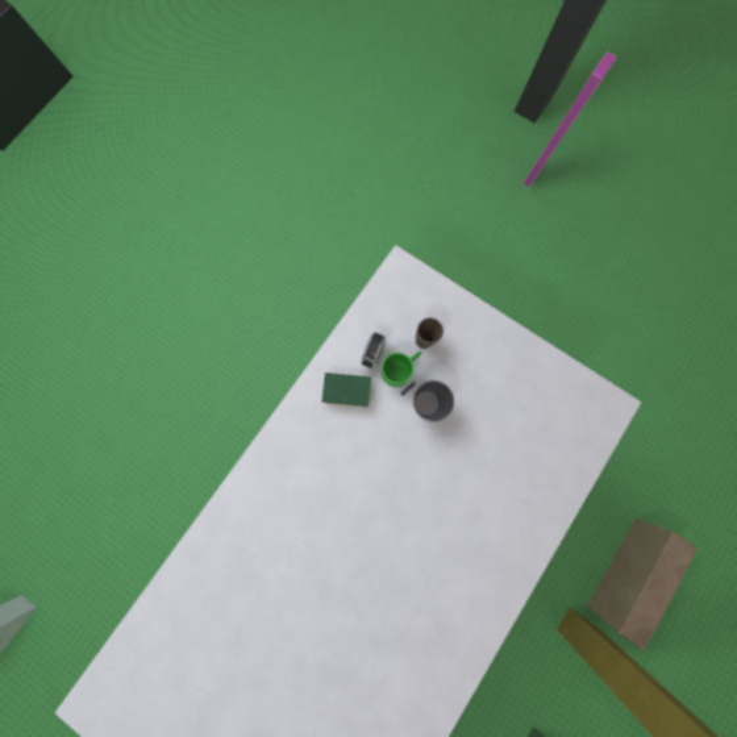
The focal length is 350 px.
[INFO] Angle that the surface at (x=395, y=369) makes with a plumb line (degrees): 89°
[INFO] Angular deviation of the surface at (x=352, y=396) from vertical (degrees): 90°
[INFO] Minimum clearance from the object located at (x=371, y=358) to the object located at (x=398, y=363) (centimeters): 1.5 centimeters
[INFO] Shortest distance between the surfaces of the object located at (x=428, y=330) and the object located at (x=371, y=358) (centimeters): 6.9 centimeters
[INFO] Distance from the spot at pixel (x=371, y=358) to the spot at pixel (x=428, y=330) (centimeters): 17.2 centimeters
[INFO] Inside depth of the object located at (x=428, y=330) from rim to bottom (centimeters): 9.2 centimeters
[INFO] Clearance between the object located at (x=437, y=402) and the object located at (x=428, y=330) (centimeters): 8.2 centimeters
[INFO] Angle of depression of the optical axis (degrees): 81°
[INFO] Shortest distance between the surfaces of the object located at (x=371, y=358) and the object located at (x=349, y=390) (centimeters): 1.8 centimeters
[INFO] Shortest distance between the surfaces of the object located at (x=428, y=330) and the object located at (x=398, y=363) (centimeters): 1.4 centimeters
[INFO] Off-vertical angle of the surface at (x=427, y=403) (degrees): 90°
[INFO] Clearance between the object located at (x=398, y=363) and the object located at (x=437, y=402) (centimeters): 2.7 centimeters
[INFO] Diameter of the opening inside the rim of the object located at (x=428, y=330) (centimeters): 5.6 centimeters
